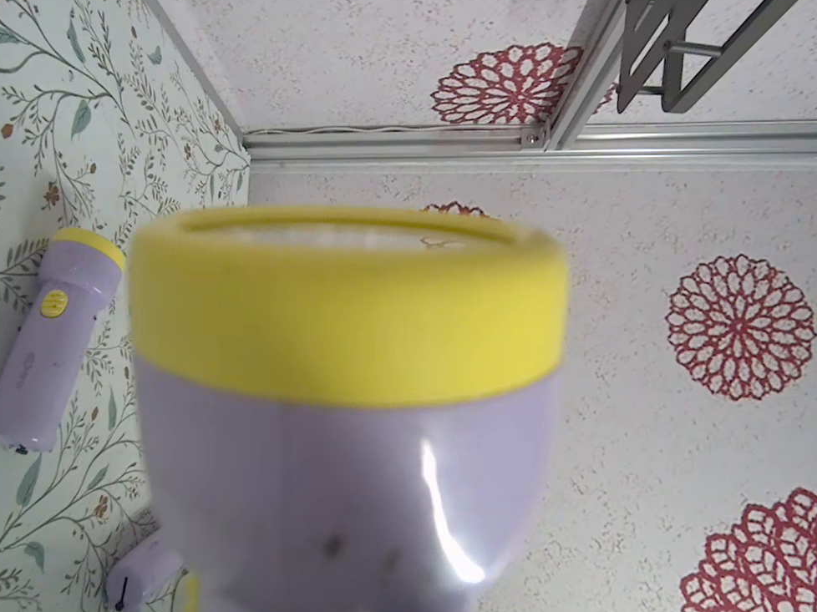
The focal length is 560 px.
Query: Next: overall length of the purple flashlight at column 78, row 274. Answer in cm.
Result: 11.7
